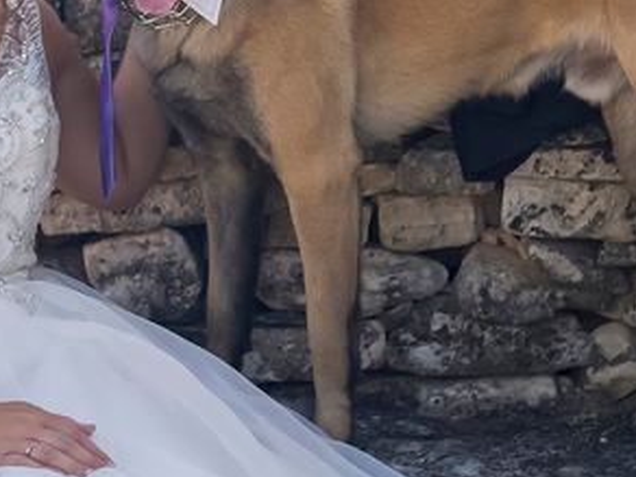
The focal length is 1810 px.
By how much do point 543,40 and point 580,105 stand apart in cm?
19

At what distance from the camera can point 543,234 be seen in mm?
3882

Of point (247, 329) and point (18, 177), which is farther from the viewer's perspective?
point (247, 329)

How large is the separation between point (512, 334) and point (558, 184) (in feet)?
1.11

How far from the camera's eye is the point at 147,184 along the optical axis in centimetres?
358

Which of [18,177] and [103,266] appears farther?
[103,266]

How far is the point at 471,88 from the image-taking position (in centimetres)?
369

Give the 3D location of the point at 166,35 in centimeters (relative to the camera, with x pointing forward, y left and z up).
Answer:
(352, 29, 39)

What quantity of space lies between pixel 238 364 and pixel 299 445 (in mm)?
893

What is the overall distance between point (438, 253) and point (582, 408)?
458 mm

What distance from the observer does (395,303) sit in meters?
3.95

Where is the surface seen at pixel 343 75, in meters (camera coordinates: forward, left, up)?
(3.58, -0.05, 0.32)

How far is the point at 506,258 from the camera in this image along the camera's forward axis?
155 inches

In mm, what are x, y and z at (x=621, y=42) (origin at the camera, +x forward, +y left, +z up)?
(3507, -587, 379)

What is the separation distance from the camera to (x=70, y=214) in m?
3.89

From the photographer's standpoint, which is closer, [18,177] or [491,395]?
[18,177]

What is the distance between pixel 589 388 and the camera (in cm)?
398

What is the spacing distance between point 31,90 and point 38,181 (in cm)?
16

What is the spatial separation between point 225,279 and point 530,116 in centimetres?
72

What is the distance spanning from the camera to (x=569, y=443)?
3834mm

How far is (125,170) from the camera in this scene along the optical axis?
11.6 feet
